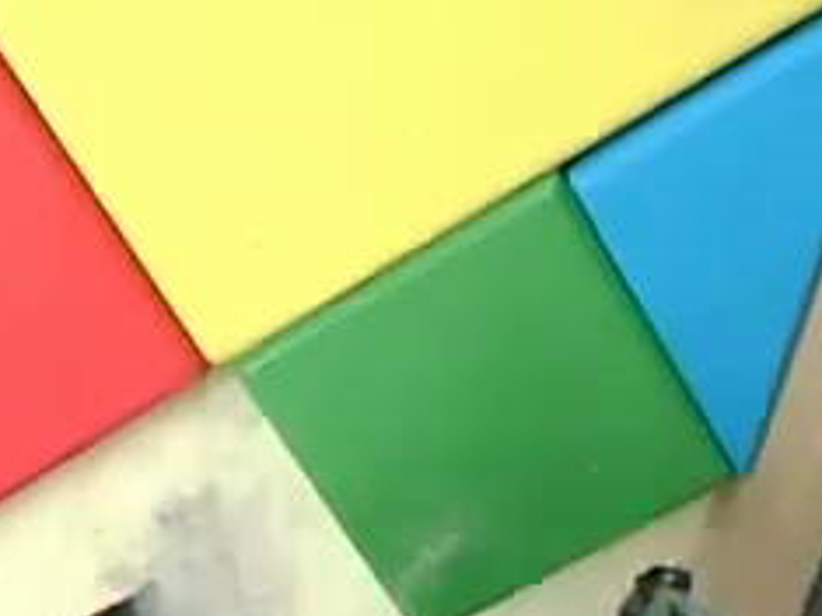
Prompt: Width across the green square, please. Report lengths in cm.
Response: Roughly 3.5 cm.

